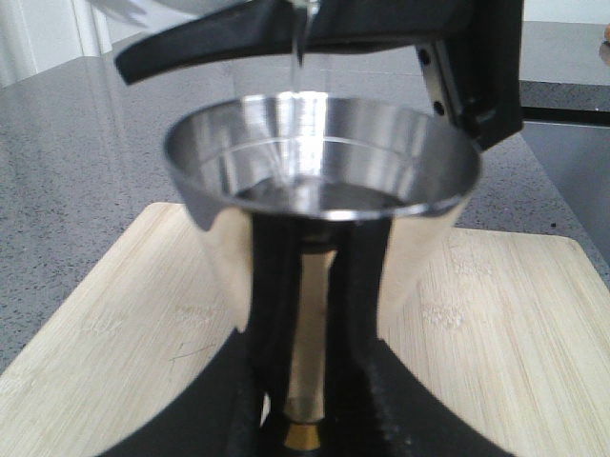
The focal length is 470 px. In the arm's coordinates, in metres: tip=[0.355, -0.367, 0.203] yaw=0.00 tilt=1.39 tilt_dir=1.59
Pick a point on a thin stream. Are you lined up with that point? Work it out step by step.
Thin stream: pixel (300, 57)
Spot straight below the gripper: (303, 343)
Offset right in the picture ~ 0.001 m
Offset up in the picture ~ 0.023 m
Picture right, in the arm's axes = (cos(yaw), sin(yaw)) = (cos(0.00), sin(0.00)) = (1.000, 0.000)
Picture up, in the arm's axes = (-sin(yaw), cos(yaw)) = (0.000, 1.000)
Move = offset right * picture right + offset up * picture up = 0.001 * (1.000, 0.000) + 0.023 * (0.000, 1.000) = (0.001, 0.023) m
Target = tip + move = (0.355, -0.367) + (0.001, 0.023) = (0.356, -0.344) m
Length of the move = sqrt(0.001**2 + 0.023**2) = 0.023 m
Lined up (within 0.02 m)? 0.023 >= 0.02, so no
